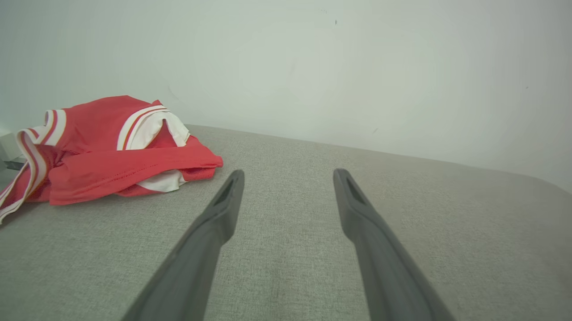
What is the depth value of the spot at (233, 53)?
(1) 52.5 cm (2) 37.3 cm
1
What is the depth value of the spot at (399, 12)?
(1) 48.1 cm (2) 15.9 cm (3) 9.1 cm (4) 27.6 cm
1
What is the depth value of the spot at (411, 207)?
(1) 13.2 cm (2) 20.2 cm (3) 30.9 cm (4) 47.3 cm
3
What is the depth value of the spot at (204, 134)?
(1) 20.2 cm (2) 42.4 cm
2
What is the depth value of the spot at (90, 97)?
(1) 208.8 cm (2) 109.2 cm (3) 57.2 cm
3
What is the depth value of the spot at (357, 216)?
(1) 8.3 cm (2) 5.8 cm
1
